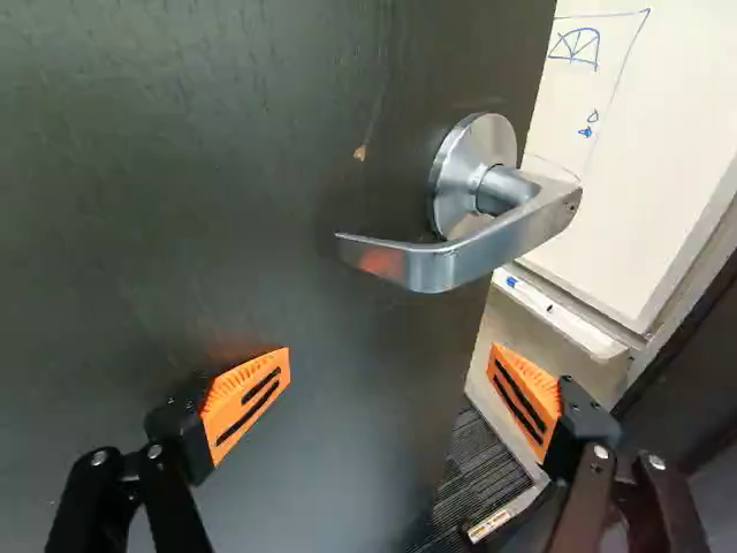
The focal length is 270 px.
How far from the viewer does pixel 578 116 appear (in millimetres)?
452

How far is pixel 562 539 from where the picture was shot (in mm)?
76

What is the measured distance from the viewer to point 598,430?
0.354 feet

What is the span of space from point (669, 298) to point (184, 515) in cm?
62.8

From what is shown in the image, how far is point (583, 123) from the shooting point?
449mm

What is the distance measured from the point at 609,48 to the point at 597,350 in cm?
47.5

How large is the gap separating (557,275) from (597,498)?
23.27 inches

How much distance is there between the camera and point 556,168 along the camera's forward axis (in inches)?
20.16

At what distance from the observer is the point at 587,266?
1.703 feet

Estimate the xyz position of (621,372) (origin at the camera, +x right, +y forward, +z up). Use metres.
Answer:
(0.495, 0.548, -0.171)

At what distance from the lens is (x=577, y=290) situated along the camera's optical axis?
0.546m

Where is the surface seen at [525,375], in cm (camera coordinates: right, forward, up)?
(7.7, 14.2, -4.5)

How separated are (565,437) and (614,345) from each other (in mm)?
514

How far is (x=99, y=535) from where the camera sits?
76 mm

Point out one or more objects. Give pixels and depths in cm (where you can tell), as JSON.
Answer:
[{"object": "whiteboard", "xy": [662, 104], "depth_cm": 35.7}, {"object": "lever handle", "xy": [455, 263]}]

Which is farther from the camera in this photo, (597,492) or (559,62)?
(559,62)

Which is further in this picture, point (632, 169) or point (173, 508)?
point (632, 169)

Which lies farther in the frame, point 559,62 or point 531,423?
point 559,62
